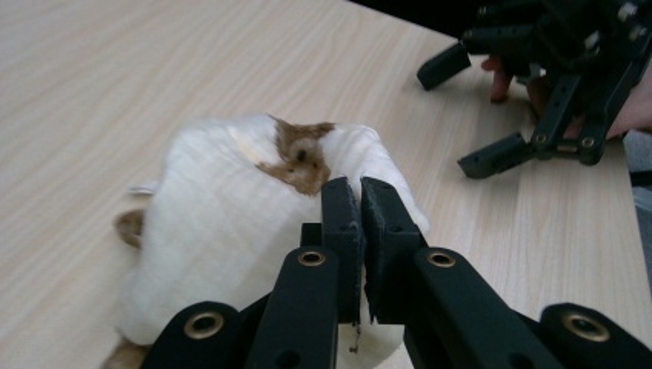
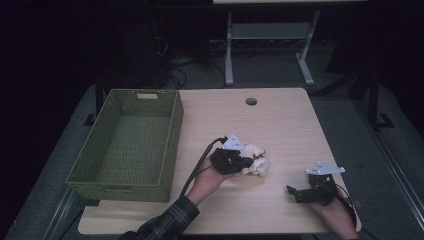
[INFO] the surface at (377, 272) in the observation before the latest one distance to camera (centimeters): 8.0
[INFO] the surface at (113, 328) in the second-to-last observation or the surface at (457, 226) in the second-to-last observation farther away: surface at (457, 226) in the second-to-last observation
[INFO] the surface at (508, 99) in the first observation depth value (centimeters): 29.3
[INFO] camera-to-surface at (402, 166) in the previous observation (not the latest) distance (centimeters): 23.0
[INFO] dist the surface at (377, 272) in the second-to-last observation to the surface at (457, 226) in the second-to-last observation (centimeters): 14.5
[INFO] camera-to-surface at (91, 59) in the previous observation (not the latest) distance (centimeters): 25.2
